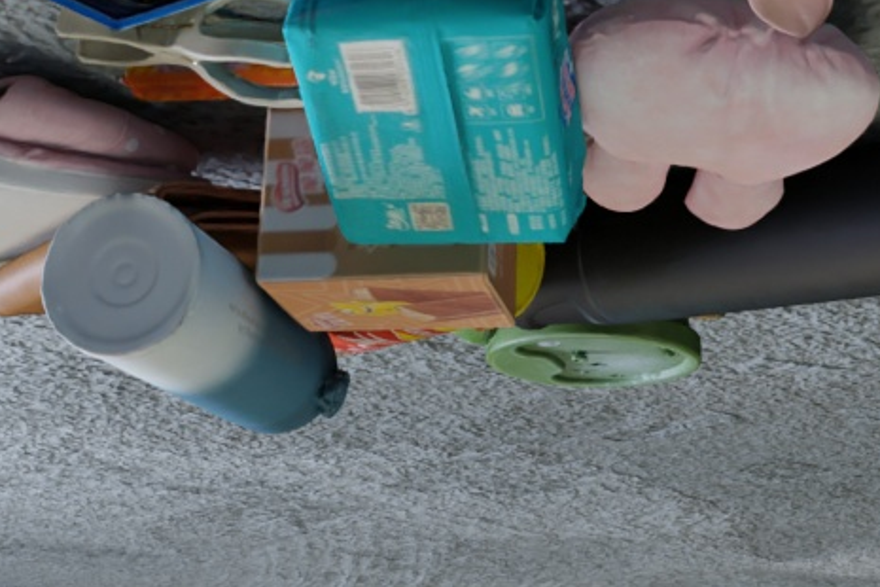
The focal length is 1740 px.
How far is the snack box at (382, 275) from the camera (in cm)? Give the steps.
Edge pixels: (264, 134), (535, 289)
True size across the line of sight ≈ 13.1 cm
Size in the image = √((535 - 264)² + (289 - 134)²) = 312 px
Depth = focal length · true size / size in the image = 1740 · 13.1 / 312 = 73.1 cm
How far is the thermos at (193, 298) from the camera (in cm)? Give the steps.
Edge pixels: (60, 226), (308, 423)
True size across the line of sight ≈ 13.5 cm
Size in the image = √((308 - 60)² + (423 - 226)²) = 317 px
Depth = focal length · true size / size in the image = 1740 · 13.5 / 317 = 74.1 cm
